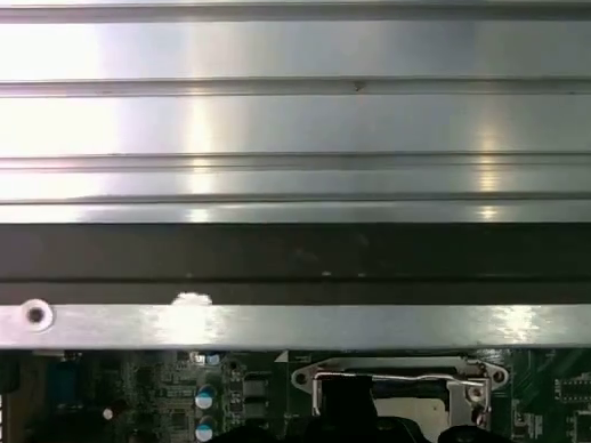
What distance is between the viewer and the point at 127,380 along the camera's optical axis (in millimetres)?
218

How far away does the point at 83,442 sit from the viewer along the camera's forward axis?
0.194m

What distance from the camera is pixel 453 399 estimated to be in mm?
205

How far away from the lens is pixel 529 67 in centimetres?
23.4

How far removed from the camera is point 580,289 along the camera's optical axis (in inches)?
2.51

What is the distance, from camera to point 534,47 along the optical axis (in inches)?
9.21

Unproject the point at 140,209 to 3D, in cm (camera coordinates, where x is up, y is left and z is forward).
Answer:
(0.6, 8.1, 24.4)

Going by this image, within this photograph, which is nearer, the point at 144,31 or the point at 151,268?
the point at 151,268

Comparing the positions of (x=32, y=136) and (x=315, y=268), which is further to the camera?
(x=32, y=136)

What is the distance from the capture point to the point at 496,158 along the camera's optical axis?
23.4 cm

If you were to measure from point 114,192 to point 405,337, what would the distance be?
0.213 m

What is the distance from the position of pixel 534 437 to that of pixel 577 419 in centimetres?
2.3

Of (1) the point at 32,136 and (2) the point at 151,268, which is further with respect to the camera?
(1) the point at 32,136

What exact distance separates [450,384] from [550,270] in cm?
16.2

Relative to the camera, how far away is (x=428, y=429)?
203mm

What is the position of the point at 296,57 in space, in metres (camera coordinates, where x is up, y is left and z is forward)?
(0.087, 0.000, 0.240)

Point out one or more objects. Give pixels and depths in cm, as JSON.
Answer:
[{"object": "cpu cover", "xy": [403, 372], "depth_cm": 21.0}]

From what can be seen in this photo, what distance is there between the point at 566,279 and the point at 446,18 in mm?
212
